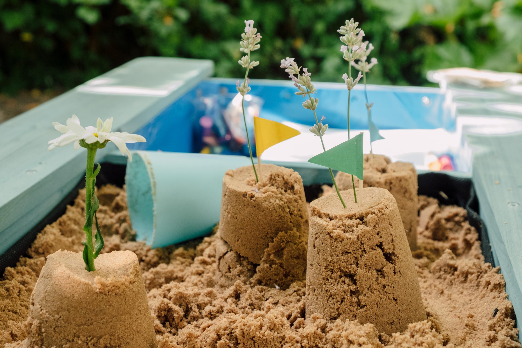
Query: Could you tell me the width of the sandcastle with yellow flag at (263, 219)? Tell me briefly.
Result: About 0.068 meters, judging by the image.
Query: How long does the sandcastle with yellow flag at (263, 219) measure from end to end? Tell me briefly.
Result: Around 0.129 meters long.
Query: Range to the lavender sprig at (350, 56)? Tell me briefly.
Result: Looks like 0.418 meters.
